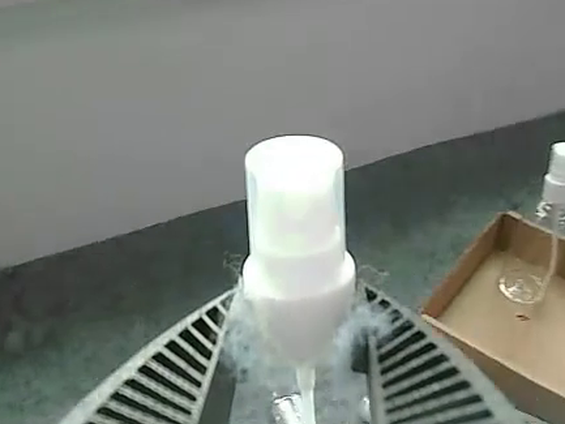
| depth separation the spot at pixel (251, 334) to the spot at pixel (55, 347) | 0.370 metres |
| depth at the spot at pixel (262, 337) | 0.118 metres |
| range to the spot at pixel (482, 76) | 0.644 metres |
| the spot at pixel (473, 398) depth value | 0.093 metres |
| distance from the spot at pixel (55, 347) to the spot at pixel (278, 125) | 0.280 metres |
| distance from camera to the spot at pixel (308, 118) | 0.582 metres |
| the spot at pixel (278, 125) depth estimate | 0.572 metres |
